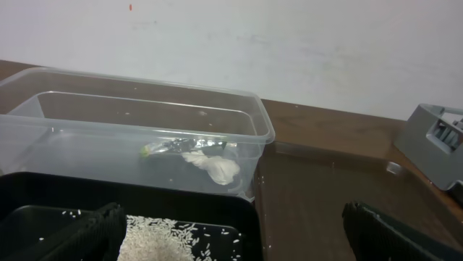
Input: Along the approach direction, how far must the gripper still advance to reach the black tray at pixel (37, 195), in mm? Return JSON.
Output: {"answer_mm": 125}
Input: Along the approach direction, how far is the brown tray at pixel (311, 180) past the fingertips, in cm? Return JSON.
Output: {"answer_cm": 23.1}
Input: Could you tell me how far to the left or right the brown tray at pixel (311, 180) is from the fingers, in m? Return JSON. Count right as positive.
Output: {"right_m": 0.125}
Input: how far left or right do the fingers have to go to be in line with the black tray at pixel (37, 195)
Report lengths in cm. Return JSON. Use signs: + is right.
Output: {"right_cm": -21.2}
